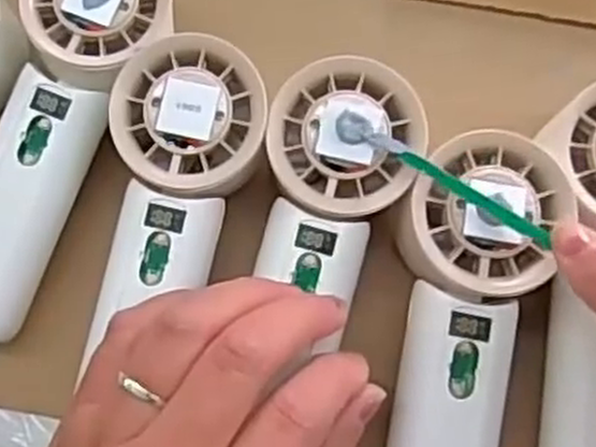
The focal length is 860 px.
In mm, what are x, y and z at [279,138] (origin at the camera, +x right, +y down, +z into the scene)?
(-7, -31, 311)

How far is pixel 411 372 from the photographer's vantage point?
1.035ft

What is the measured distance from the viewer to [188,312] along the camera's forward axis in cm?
26.9

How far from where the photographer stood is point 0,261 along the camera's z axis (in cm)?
31.2

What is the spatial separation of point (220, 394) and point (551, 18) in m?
0.230

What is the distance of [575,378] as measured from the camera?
32.0cm

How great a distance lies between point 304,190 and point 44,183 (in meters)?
0.098

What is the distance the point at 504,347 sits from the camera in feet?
1.033

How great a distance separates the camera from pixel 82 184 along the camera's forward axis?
32.9 cm

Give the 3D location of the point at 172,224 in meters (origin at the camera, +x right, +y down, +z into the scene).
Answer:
(-0.046, 0.000, 0.312)

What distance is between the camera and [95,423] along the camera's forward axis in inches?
10.62

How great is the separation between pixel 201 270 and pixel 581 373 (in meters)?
0.140

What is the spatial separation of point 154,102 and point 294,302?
8.8 cm

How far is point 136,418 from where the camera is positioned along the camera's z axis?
26.3cm

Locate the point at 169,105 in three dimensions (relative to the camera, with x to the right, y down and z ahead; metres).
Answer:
(-0.047, -0.043, 0.305)

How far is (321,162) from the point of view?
310mm
